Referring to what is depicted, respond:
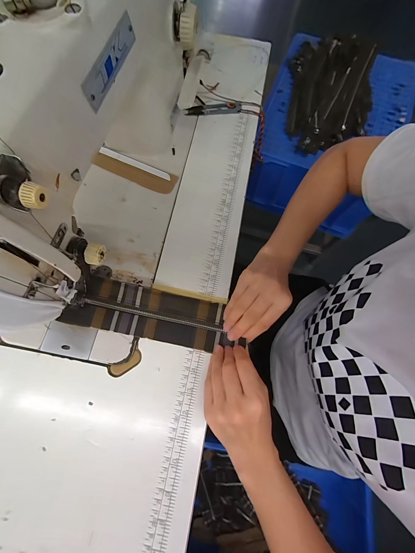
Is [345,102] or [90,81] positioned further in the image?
[345,102]

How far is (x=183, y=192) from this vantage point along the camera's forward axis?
0.385 m

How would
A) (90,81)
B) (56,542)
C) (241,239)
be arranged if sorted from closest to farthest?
(90,81), (56,542), (241,239)

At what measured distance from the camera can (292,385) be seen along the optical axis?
0.407 metres

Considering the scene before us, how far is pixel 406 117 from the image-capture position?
0.577 meters

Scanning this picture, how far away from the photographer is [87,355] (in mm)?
308

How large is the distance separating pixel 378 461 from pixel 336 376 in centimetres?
7.5

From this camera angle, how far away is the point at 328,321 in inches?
10.87

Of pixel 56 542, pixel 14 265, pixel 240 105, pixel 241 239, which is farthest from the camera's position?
pixel 241 239

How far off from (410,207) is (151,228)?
1.062 ft

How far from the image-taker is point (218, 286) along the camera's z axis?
0.343m

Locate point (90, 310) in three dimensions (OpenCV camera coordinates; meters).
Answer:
(-0.156, 0.045, 0.321)

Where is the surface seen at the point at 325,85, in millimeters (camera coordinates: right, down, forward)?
(274, -442, 561)

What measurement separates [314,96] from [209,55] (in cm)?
25.4

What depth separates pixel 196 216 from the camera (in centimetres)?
37.8

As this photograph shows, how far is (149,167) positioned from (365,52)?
62.6 centimetres

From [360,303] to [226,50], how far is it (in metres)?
0.565

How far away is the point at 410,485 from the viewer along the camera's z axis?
0.179 meters

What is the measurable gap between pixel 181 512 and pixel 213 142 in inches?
20.35

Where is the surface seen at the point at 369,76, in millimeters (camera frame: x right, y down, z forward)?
(404, -501, 605)

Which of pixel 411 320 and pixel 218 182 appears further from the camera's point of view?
pixel 218 182

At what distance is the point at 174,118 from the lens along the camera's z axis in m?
0.387

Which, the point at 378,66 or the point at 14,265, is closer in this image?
the point at 14,265
